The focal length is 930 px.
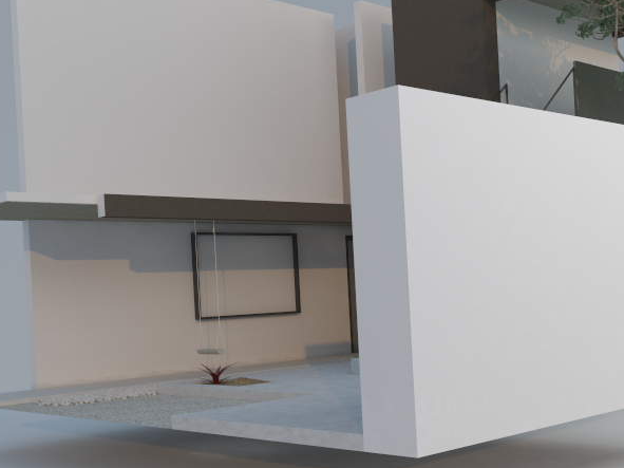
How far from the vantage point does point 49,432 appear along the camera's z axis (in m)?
13.1

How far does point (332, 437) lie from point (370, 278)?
118cm

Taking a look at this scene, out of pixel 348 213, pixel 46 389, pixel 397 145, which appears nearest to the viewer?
pixel 397 145

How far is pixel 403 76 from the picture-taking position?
1434 cm

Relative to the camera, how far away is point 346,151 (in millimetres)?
16924

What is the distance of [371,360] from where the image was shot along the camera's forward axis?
6099 mm

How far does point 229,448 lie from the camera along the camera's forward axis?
10.7 meters

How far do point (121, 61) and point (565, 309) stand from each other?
8.45 meters

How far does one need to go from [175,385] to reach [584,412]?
17.5 feet

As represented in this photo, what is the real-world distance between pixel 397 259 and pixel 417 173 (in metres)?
0.57

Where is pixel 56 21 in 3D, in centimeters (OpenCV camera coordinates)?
(-337, -280, 1285)

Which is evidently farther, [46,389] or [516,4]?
[516,4]

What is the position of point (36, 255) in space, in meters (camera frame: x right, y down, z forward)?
(-3.55, 0.28, 12.35)

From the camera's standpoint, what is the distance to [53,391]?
1170 cm

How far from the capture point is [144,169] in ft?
44.3

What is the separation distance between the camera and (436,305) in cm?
601

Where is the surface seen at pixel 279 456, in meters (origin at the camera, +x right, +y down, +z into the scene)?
(-0.35, 2.39, 9.91)

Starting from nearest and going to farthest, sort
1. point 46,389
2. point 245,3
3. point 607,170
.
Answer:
point 607,170 < point 46,389 < point 245,3

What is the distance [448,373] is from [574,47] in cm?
1006

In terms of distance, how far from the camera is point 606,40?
1537 centimetres

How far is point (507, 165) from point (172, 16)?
28.3 ft

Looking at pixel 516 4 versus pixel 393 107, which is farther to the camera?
pixel 516 4

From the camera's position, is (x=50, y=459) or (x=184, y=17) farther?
(x=184, y=17)
